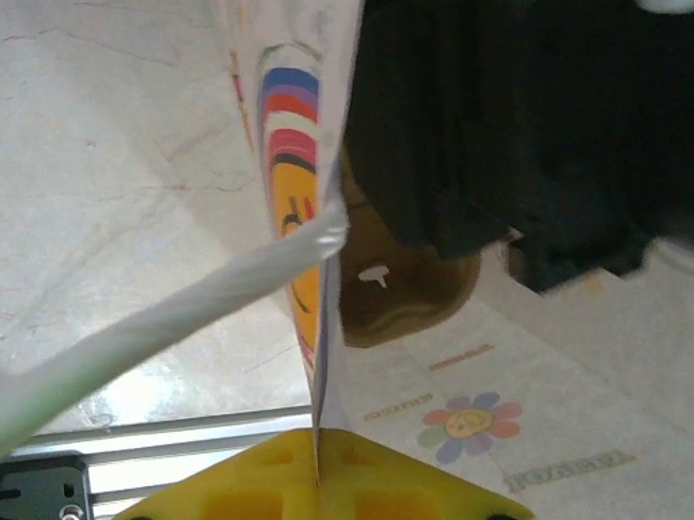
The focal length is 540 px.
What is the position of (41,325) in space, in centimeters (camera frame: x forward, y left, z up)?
(29.9, 17.8, -3.8)

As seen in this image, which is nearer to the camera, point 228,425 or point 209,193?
point 209,193

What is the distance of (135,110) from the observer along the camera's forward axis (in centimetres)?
28.6

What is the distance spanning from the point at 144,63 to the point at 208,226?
3.79 inches

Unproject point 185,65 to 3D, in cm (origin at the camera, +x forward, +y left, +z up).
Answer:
(28.8, 8.9, 10.7)

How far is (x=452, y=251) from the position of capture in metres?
0.137

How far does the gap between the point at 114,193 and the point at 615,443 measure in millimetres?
415

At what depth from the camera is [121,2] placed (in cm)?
27.1

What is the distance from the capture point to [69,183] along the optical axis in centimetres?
28.5

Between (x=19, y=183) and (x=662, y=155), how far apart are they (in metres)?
0.295

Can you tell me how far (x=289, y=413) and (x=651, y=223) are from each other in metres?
0.292

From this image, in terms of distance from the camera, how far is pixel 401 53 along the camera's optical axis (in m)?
0.115

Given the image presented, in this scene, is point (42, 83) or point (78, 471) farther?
point (78, 471)

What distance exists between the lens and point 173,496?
6.8cm

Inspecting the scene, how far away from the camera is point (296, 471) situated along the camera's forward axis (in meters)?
0.075

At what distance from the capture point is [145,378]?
0.326m

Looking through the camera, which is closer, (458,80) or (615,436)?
(458,80)

